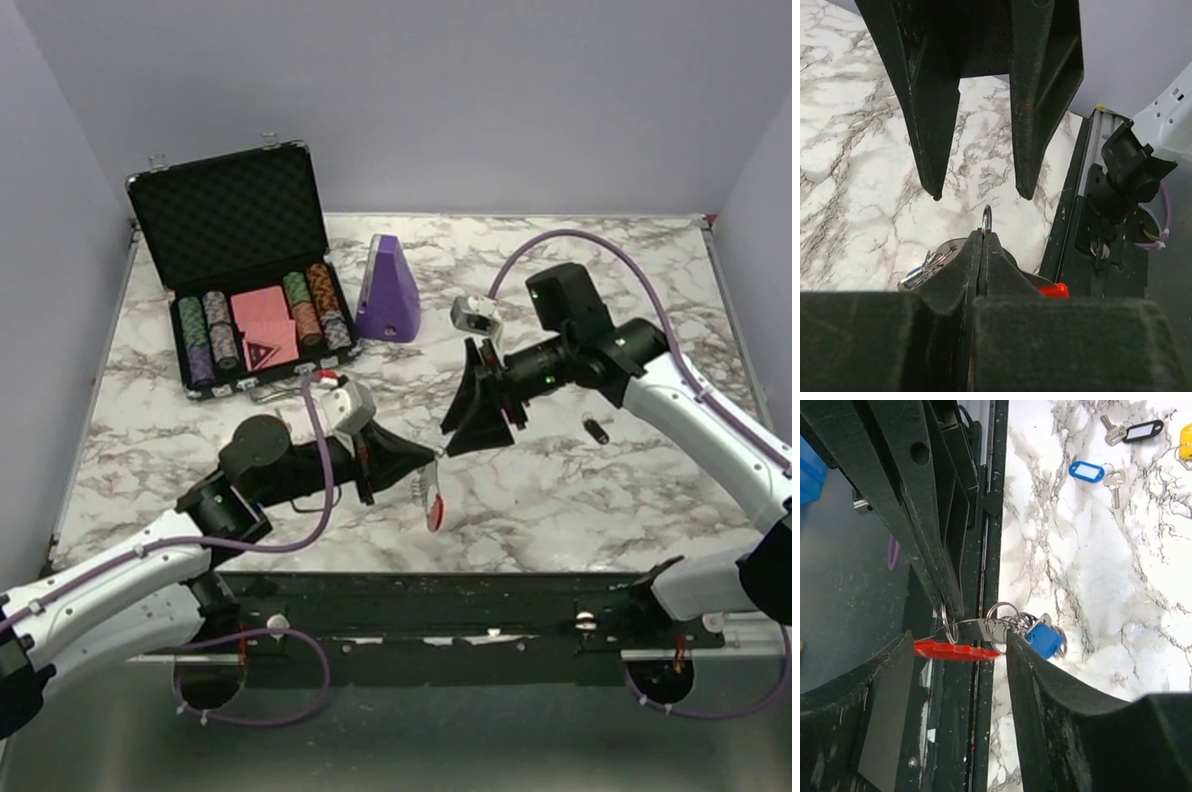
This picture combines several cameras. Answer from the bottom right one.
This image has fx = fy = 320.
Along the gripper's pointing direction, the blue-tag key at (1086, 470) lies ahead of the fingertips by 0.305 m.
The black-tag key at (1140, 431) is at a depth of 0.381 m.
Measured left/right from the fingertips, the yellow-tag key at (1191, 439) sits 0.252 m right.
In this image, the blue-tag key at (1086, 470) sits on the gripper's right.
Measured sideways from the fingers, the position of the black-tag key at (1140, 431) is 0.210 m right.
